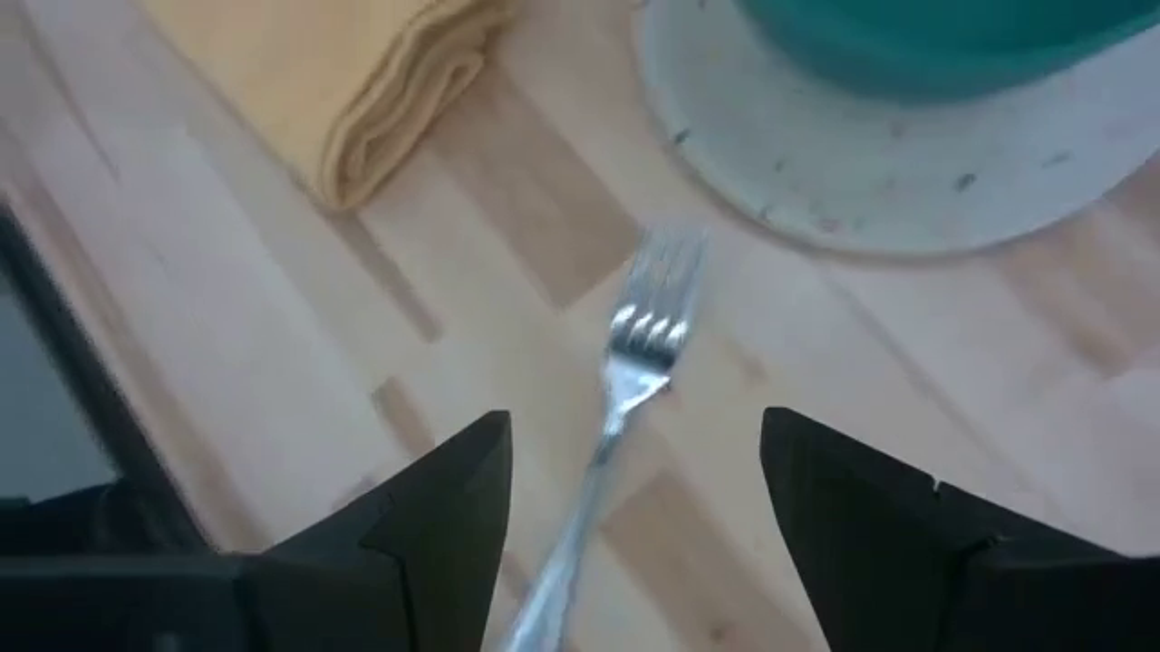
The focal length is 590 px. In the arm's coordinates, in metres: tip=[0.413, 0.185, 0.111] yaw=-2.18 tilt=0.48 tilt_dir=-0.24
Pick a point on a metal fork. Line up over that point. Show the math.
Metal fork: pixel (626, 388)
Going straight down, the gripper lands at: (669, 405)
Gap right in the picture ~ -0.017 m
Gap up in the picture ~ 0.007 m
Picture right, in the arm's axes = (cos(yaw), sin(yaw)) = (cos(-2.18), sin(-2.18)) = (-0.572, -0.820)
Picture up, in the arm's axes = (-sin(yaw), cos(yaw)) = (0.820, -0.572)
Move = gap right * picture right + gap up * picture up = -0.017 * (-0.572, -0.820) + 0.007 * (0.820, -0.572) = (0.015, 0.010) m
Goal = tip + move = (0.413, 0.185) + (0.015, 0.010) = (0.428, 0.195) m
Length of the move = sqrt(0.015**2 + 0.010**2) = 0.018 m
Lined up before the move (within 0.02 m)? 0.018 < 0.02, so yes
